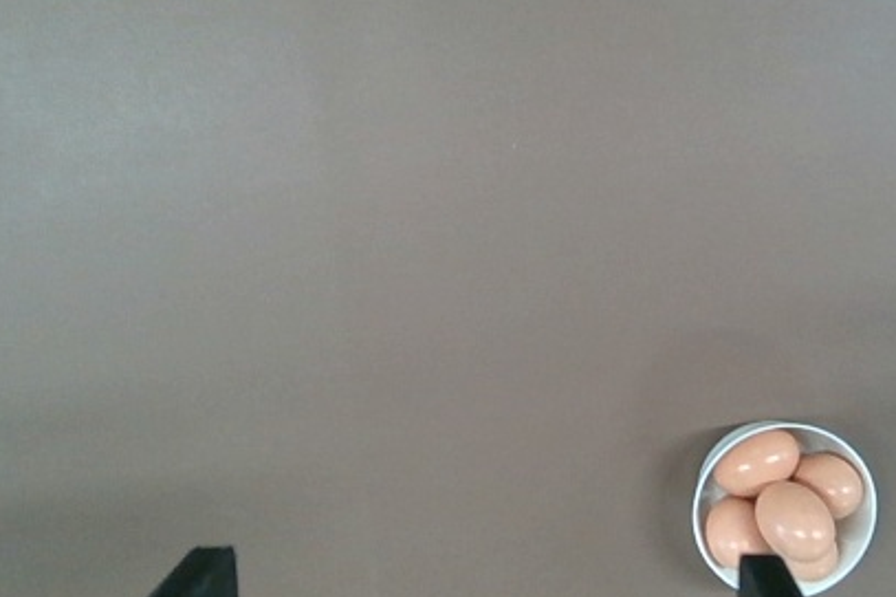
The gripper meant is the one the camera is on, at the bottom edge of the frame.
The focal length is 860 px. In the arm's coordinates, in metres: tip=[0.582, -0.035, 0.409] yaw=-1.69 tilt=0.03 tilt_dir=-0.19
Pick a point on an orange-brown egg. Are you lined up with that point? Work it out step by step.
Orange-brown egg: pixel (758, 461)
Going straight down, the gripper lands at: (528, 298)
Offset right in the picture ≈ 0.146 m
Offset up in the picture ≈ -0.104 m
Picture right, in the arm's axes = (cos(yaw), sin(yaw)) = (cos(-1.69), sin(-1.69)) = (-0.119, -0.993)
Picture up, in the arm's axes = (-sin(yaw), cos(yaw)) = (0.993, -0.119)
Move = offset right * picture right + offset up * picture up = 0.146 * (-0.119, -0.993) + (-0.104) * (0.993, -0.119) = (-0.121, -0.133) m
New position = tip + move = (0.582, -0.035) + (-0.121, -0.133) = (0.461, -0.168) m
Length of the move = sqrt((-0.121)^2 + (-0.133)^2) = 0.180 m
Lined up (within 0.02 m)? 0.180 >= 0.02, so no
